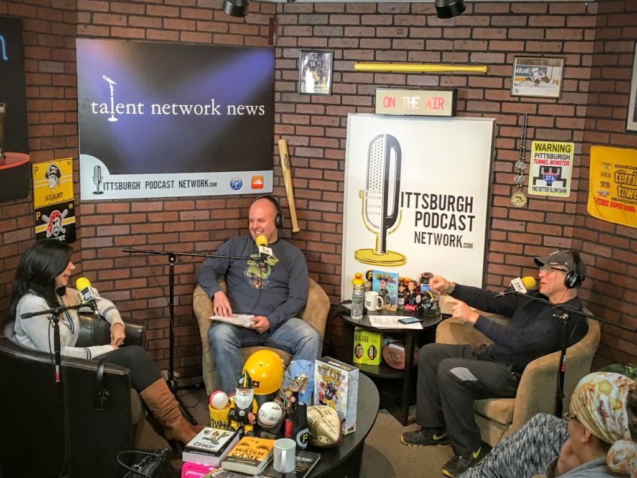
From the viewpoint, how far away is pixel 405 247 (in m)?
4.73

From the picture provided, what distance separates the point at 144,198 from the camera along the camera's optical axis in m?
4.48

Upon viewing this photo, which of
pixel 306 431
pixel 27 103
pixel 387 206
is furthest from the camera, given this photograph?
pixel 387 206

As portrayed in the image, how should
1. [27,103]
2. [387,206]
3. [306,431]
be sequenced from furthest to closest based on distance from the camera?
[387,206]
[27,103]
[306,431]

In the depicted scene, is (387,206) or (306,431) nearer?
(306,431)

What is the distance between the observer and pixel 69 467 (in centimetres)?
324

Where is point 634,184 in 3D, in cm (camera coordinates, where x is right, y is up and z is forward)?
(185, 32, 386)

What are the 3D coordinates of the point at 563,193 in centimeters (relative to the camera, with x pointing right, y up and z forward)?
(160, 30, 432)

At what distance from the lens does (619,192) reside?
156 inches

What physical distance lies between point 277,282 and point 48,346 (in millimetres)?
1624

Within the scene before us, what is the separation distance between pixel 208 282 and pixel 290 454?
1.95 meters

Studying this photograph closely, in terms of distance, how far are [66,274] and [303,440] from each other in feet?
5.19

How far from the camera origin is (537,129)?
432 cm

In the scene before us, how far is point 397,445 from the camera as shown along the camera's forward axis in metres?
4.02

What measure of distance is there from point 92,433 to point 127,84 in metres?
2.23

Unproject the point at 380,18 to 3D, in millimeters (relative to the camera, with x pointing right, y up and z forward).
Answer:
(427, 1521, 4555)

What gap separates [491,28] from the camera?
4.32m

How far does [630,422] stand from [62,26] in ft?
12.0

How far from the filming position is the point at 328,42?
4.66 metres

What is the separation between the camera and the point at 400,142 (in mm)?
4625

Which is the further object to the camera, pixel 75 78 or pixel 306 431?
pixel 75 78

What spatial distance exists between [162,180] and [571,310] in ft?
8.95
